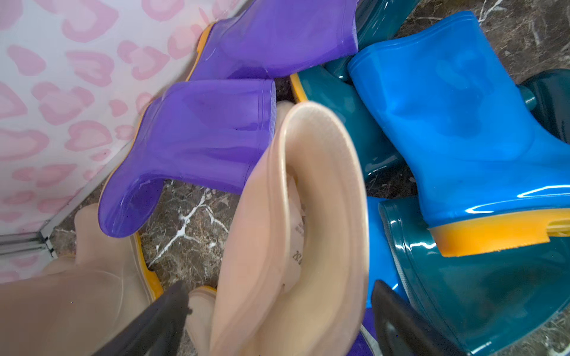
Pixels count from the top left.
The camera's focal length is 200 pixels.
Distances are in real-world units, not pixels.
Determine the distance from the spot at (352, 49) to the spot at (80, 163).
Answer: ~53.6 cm
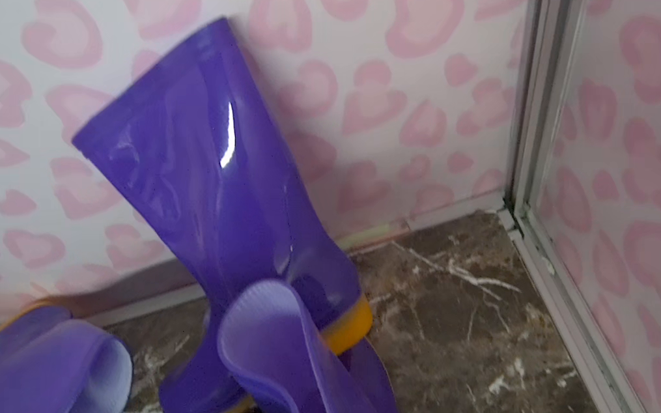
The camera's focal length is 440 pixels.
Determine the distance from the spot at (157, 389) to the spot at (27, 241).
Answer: ~20.7 cm
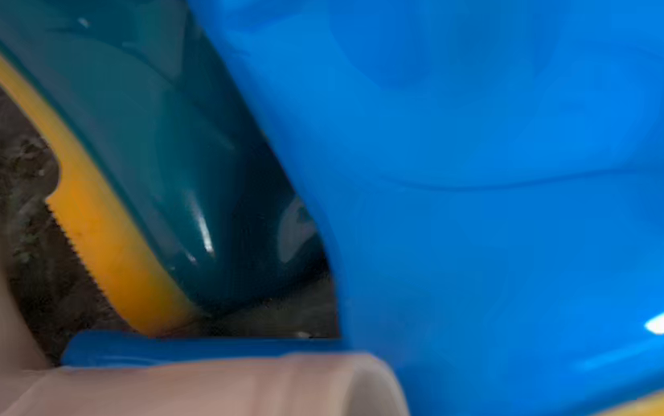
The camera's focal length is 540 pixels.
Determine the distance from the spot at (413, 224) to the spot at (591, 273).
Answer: ~4.0 cm
